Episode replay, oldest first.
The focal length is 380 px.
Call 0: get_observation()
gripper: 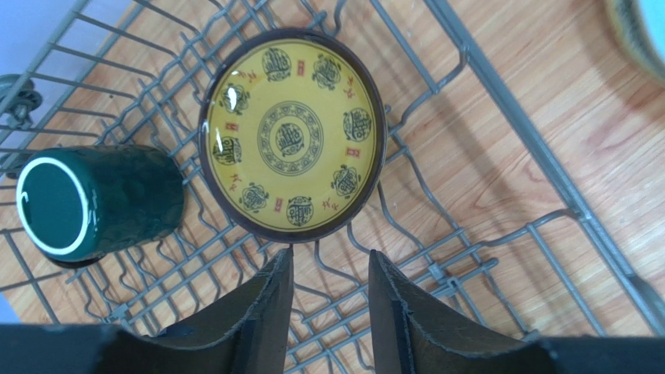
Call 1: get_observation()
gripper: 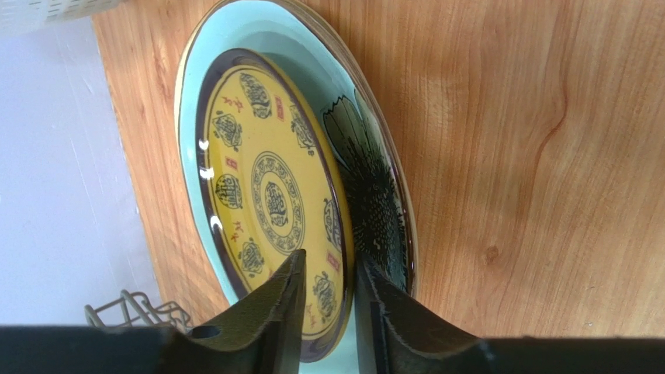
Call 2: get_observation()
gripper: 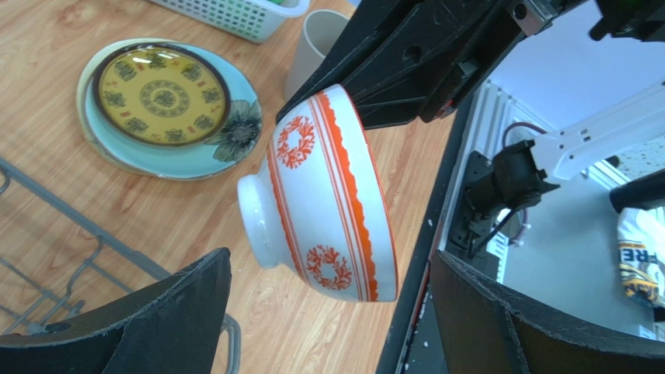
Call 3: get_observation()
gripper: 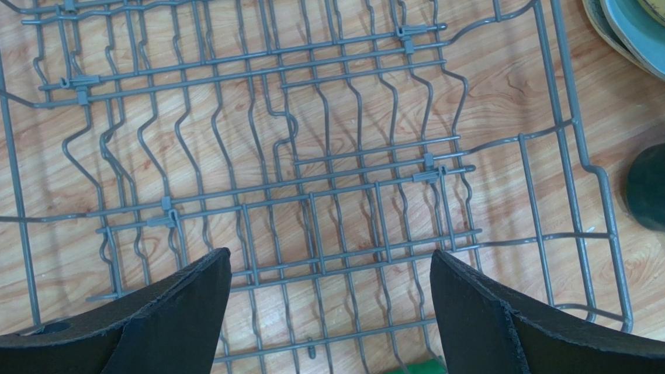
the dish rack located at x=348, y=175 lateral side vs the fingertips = right
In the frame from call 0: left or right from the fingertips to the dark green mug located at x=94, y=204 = left
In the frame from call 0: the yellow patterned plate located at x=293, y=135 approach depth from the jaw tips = 14.5 centimetres
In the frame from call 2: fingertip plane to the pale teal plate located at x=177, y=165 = 23.3 centimetres
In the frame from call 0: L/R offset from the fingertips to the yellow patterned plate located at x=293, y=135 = left 3.0 centimetres
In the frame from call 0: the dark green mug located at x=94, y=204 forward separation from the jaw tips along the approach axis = 8.8 centimetres
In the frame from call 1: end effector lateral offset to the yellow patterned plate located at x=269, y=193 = left 3.3 centimetres
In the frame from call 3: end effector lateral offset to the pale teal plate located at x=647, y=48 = right 26.7 centimetres
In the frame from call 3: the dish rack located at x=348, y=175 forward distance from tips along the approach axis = 16.4 centimetres
